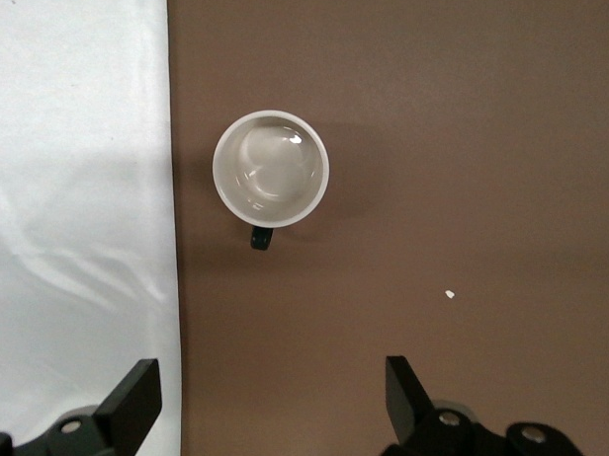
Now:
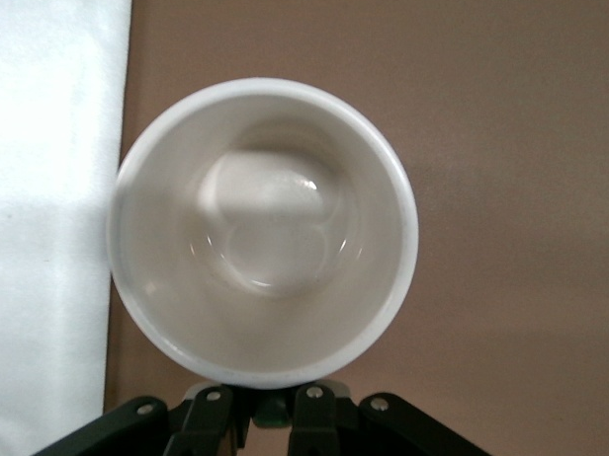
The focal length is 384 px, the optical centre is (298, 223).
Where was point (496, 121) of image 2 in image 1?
[392, 63]
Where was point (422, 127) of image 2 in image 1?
[347, 70]
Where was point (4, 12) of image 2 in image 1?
[95, 16]
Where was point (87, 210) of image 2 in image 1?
[156, 133]
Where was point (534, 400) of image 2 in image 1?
[419, 230]
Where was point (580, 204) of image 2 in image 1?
[445, 112]
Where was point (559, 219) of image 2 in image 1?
[432, 122]
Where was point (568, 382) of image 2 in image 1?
[439, 219]
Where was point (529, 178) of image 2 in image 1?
[413, 97]
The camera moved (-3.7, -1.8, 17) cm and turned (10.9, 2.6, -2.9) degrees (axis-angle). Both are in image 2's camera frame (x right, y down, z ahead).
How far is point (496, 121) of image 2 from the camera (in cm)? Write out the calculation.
In image 1: (392, 63)
Lens distortion: small
Corrected for the turn = (392, 63) rotated by (-10.9, -2.6, 2.9) degrees = (375, 149)
Shift in x = 375 - 496 = -121 px
Pixels from centre = 375 - 298 = 77 px
Depth = (focal length * move right - pixels from centre * move ahead) / shift = (384 * (-3.7) - 77 * 17) / (-121) = (-1420.8 - 1309) / (-121) = -2729.8 / (-121) = 22.6 cm
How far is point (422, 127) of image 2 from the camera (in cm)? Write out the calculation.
In image 1: (347, 70)
Lens distortion: small
Corrected for the turn = (347, 70) rotated by (-10.9, -2.6, 2.9) degrees = (333, 152)
Shift in x = 333 - 422 = -89 px
Pixels from centre = 333 - 298 = 35 px
Depth = (focal length * move right - pixels from centre * move ahead) / shift = (384 * (-3.7) - 35 * 17) / (-89) = (-1420.8 - 595) / (-89) = -2015.8 / (-89) = 22.6 cm
